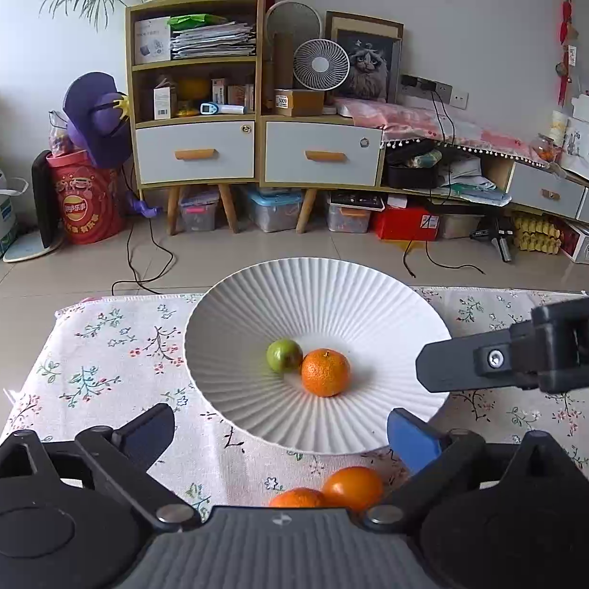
The green fruit width? Answer: Something like 2.7 centimetres.
Can you see whether the orange or the floral cloth is farther from the camera? Answer: I'd go with the floral cloth.
Which is farther away in this picture, the green fruit or the white ribbed bowl? Answer: My answer is the white ribbed bowl.
